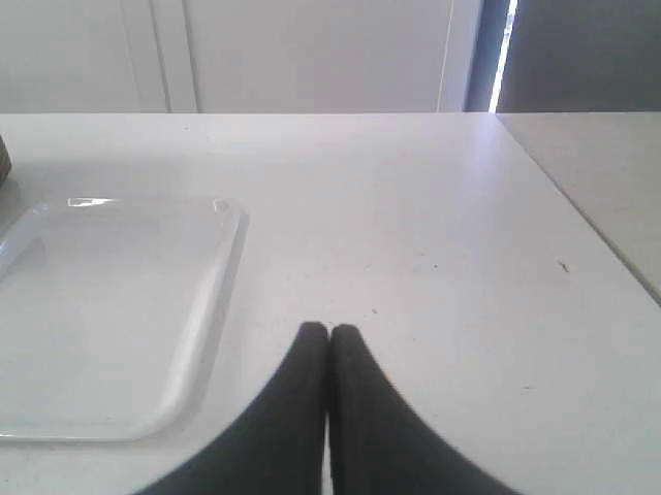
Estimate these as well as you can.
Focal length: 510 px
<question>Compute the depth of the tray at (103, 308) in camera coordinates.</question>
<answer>378 millimeters</answer>
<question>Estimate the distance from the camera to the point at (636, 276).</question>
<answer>410 millimeters</answer>
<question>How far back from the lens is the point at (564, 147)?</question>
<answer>620 millimeters</answer>
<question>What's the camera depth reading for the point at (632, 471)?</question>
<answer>268 millimeters</answer>
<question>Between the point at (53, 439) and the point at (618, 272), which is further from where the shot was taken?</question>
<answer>the point at (618, 272)</answer>
